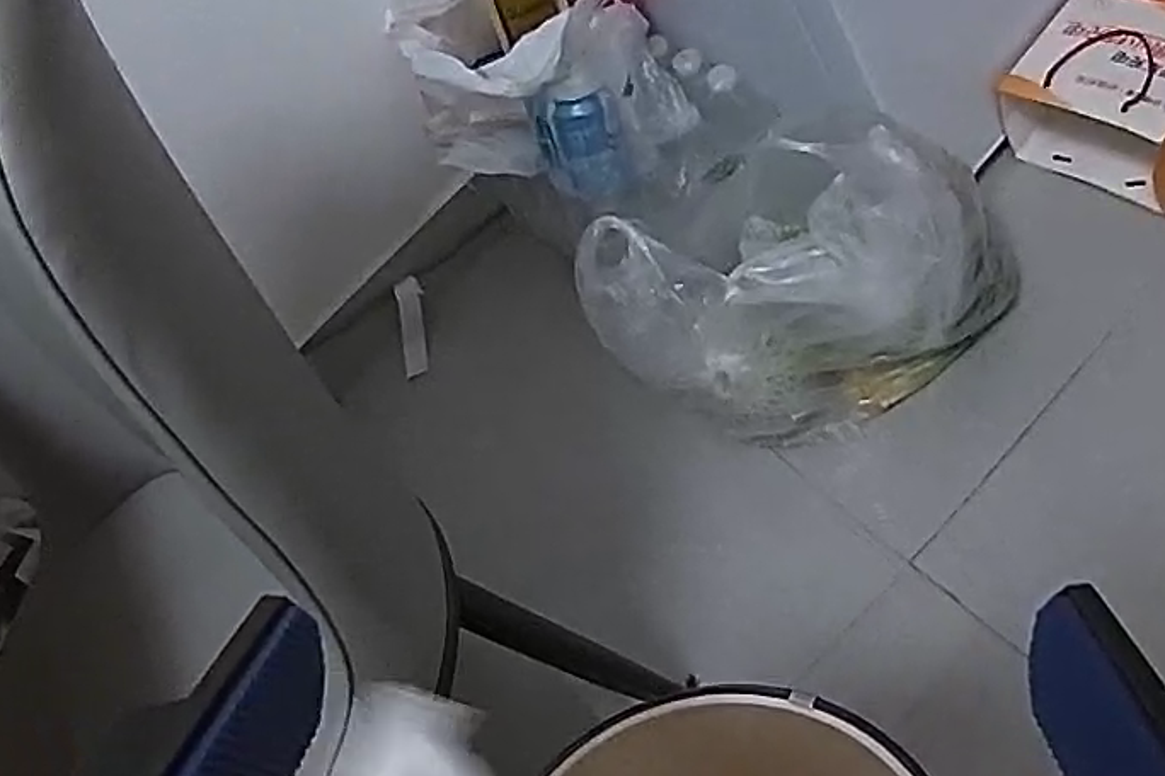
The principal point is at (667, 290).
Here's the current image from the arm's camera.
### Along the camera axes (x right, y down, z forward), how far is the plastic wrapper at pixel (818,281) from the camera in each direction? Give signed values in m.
(0.124, -0.029, 0.884)

